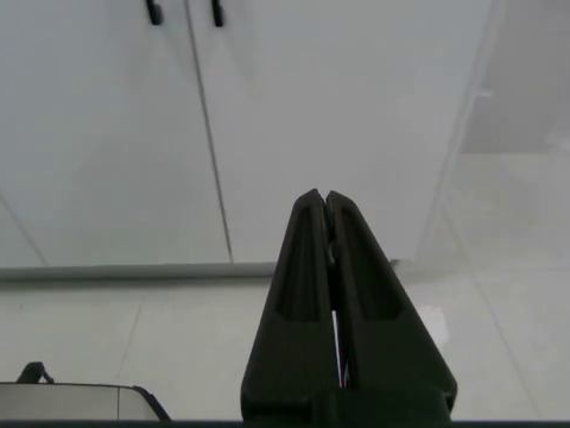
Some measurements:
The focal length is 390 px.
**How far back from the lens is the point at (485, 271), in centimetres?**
88.2

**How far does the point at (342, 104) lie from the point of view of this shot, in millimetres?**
555

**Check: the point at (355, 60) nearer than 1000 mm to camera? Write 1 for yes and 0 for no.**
1

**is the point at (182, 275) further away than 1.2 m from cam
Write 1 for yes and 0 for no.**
0

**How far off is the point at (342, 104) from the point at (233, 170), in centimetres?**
20.5

